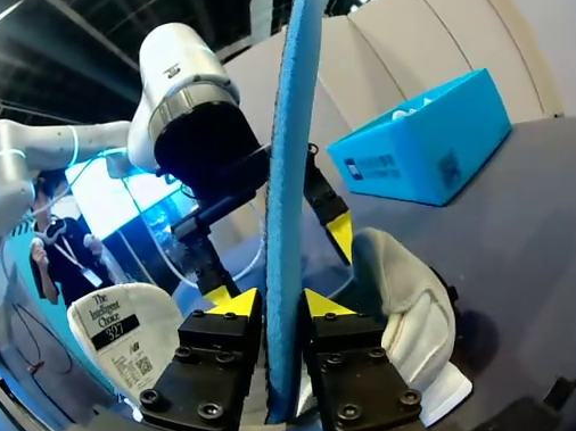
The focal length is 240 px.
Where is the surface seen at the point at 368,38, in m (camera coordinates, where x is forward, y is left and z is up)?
(1.696, -0.769, 1.642)

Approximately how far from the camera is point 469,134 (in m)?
0.291

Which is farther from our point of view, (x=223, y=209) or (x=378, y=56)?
(x=378, y=56)

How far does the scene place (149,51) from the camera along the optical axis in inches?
8.45

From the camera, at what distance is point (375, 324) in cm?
7.8

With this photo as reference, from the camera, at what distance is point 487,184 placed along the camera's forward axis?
25.9 centimetres

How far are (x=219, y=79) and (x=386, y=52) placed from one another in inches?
88.02

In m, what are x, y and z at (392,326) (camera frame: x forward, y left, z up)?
(0.090, -0.046, -0.049)

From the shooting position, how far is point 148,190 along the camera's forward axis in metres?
1.583

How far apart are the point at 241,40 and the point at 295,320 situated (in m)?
6.445

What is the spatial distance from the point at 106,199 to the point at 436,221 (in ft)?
6.262

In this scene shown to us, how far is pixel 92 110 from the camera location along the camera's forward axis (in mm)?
3808

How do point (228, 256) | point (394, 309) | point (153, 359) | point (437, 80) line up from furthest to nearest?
point (437, 80)
point (228, 256)
point (153, 359)
point (394, 309)

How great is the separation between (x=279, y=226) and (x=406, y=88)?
7.648ft

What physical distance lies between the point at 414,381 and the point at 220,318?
0.100 meters

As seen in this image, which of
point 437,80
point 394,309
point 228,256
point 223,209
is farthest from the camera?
point 437,80

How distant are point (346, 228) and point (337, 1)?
651.2 cm

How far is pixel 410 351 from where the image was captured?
0.282 ft

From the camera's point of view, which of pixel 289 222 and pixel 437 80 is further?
pixel 437 80

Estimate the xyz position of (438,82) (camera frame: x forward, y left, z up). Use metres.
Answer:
(1.598, -1.376, 1.173)

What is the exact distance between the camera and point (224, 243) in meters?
1.931

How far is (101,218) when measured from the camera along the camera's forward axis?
54.62 inches

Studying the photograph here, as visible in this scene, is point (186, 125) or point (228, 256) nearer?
point (186, 125)
